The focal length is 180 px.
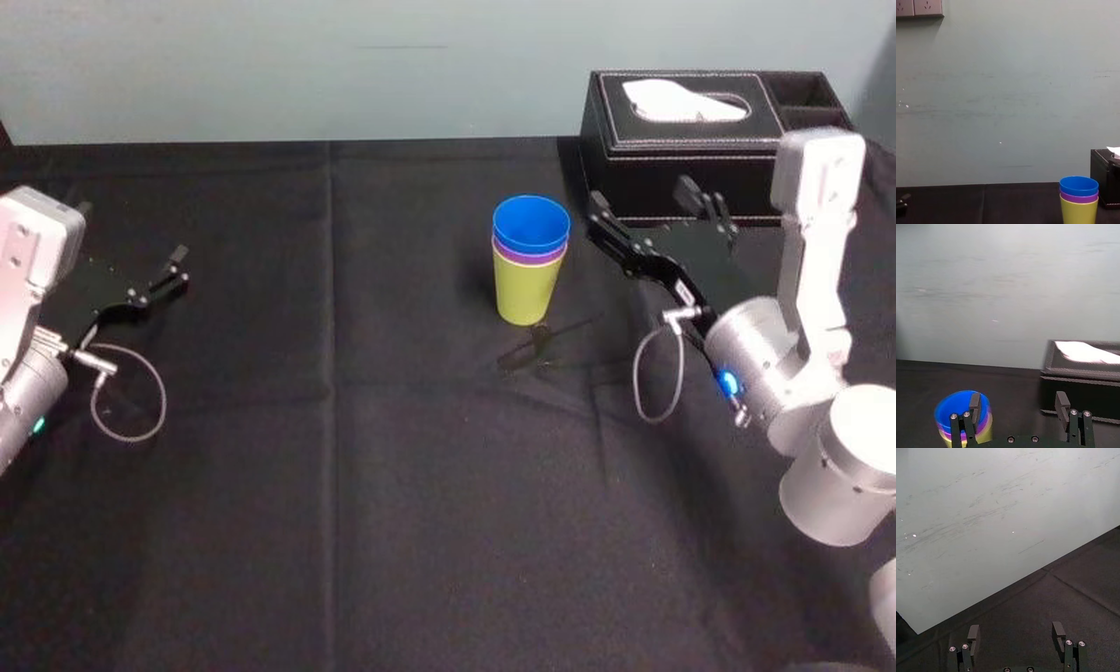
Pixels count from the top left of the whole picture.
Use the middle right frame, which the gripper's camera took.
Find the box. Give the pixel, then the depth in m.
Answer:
(1098, 387), 0.276 m

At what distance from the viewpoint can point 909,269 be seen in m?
0.756

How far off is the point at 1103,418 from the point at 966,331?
0.623 meters

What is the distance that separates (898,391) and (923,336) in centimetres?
48.3

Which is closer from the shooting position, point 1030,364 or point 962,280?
point 962,280

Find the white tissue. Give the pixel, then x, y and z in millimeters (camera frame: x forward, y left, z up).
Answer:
[1091,352], at (318, -144, -29)

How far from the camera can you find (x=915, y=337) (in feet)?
2.942

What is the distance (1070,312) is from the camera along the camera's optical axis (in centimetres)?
64.6

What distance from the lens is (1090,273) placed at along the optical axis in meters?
0.582

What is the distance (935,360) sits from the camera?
36.33 inches

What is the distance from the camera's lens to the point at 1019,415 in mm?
338

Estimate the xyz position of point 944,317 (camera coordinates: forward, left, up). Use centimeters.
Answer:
(80.1, 27.8, 8.2)

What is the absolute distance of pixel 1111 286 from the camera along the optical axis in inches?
22.87

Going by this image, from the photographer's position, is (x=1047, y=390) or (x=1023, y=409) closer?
(x=1047, y=390)

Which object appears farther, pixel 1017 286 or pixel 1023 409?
pixel 1017 286

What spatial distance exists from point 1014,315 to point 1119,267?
0.371 metres

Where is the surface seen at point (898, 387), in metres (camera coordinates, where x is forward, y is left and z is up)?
(0.455, 0.277, -0.129)

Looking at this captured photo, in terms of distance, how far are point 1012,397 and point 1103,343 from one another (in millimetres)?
214

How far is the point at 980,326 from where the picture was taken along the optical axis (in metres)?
0.769
